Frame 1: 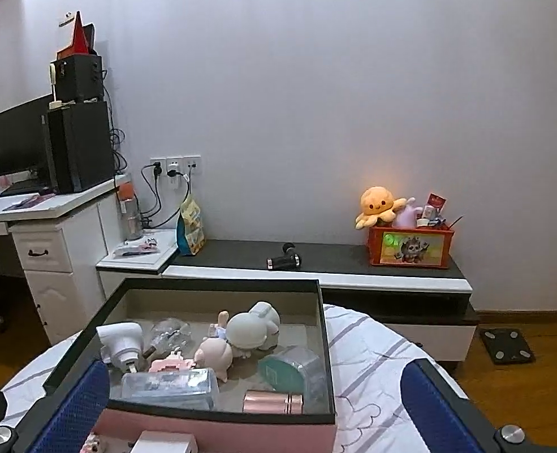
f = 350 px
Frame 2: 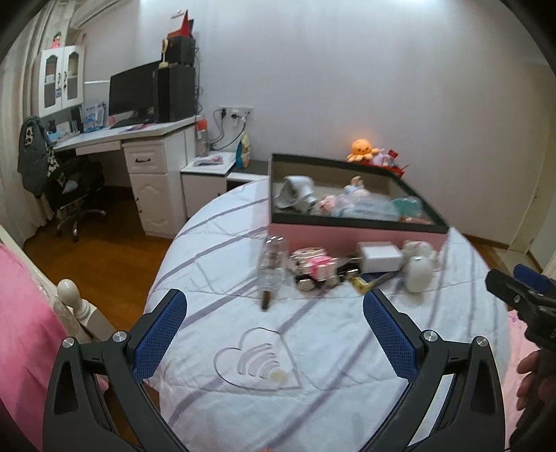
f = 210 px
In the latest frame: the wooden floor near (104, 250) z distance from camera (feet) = 3.8
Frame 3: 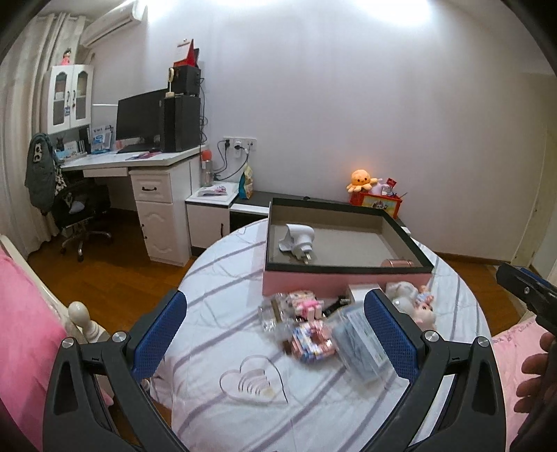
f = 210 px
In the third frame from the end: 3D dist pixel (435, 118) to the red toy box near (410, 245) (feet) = 1.8
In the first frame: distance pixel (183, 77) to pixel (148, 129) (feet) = 0.9
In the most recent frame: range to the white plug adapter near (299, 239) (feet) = 1.2
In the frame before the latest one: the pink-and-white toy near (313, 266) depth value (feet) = 0.7
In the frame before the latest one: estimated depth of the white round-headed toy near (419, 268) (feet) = 0.7
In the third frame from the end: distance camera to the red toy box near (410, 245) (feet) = 4.2
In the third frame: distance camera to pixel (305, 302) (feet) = 0.8
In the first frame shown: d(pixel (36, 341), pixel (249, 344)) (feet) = 5.4
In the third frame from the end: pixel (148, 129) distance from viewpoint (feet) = 4.8
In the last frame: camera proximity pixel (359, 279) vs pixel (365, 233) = pixel (359, 279)
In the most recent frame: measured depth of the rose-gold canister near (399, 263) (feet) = 1.0
